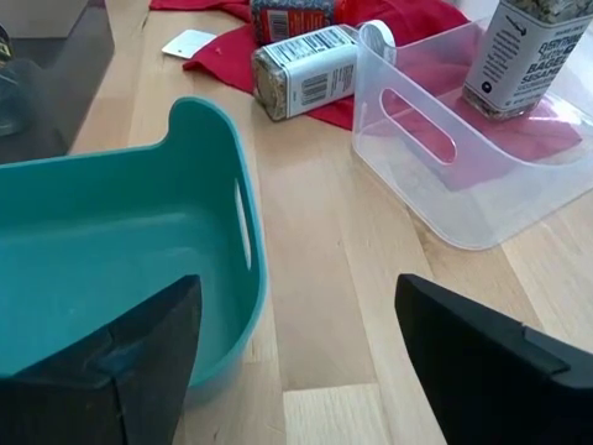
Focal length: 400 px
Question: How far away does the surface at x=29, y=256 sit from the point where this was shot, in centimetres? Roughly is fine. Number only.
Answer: 23

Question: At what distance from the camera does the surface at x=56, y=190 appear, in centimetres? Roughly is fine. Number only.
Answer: 22

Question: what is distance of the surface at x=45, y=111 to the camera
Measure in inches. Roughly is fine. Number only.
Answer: 10

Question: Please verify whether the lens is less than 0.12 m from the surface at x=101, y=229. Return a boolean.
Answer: false

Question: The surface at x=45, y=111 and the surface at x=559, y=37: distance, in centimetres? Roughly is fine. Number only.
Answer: 33

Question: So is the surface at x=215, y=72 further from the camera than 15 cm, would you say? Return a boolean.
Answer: true

